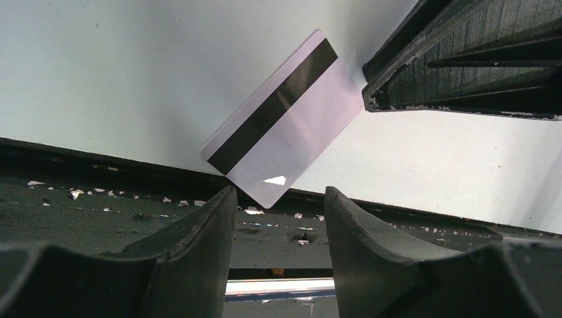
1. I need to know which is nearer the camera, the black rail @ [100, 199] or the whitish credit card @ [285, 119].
the black rail
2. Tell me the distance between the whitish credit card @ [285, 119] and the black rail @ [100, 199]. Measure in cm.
9.3 centimeters
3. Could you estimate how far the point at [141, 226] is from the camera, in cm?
13.4 centimeters
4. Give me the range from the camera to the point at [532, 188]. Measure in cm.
30.9 centimeters
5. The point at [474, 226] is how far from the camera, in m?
0.286 meters
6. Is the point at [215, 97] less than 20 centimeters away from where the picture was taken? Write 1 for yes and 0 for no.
1
